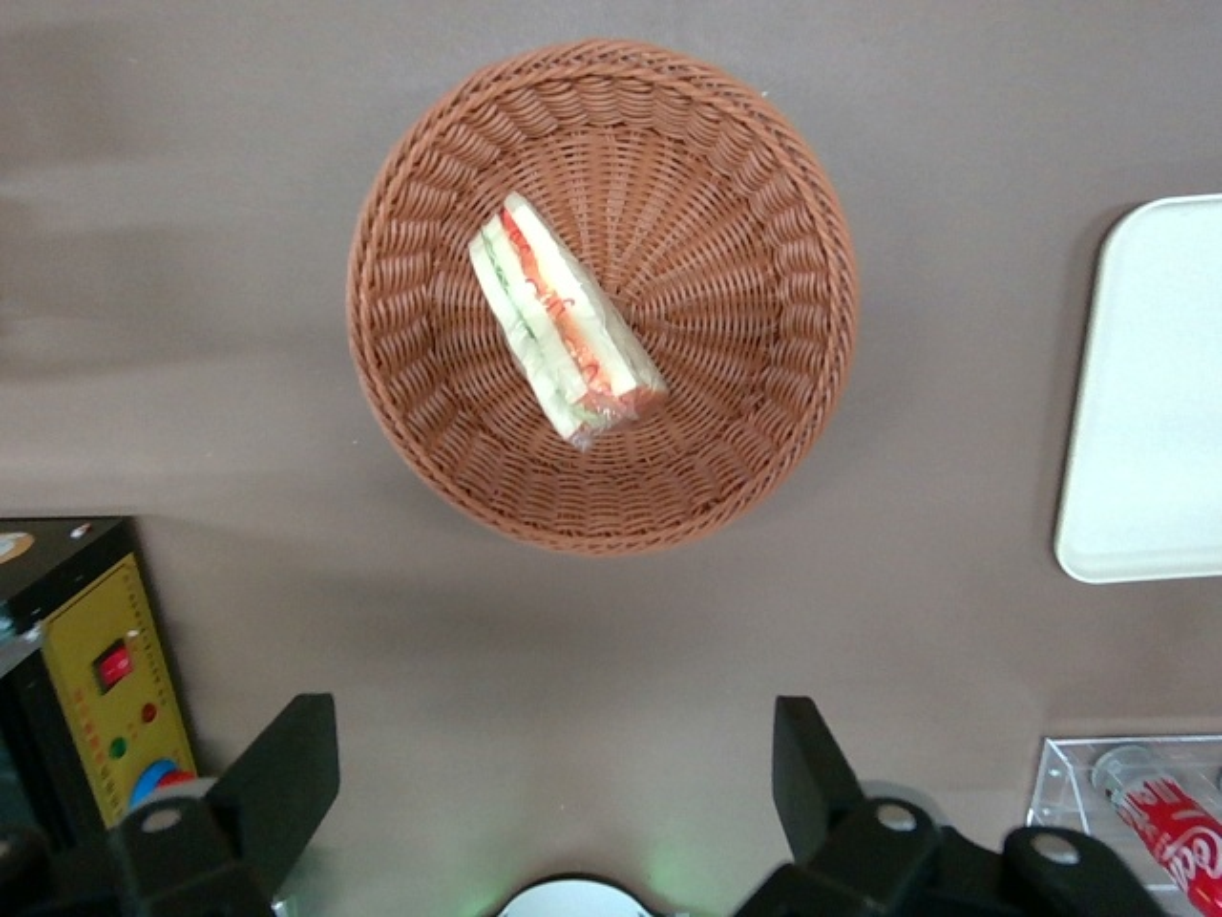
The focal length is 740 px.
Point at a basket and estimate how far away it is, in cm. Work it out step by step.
Location: (764, 230)
Opposite edges: (422, 478), (782, 119)
Span in the image = √((782 − 422)² + (478 − 119)²) = 508 px
Actual span ≈ 29.0 cm
Distance = focal length × actual span ÷ span in the image = 740 × 29.0 ÷ 508 = 42.2 cm
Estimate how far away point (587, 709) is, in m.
0.595
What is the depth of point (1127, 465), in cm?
51.4
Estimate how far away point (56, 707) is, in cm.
45.3
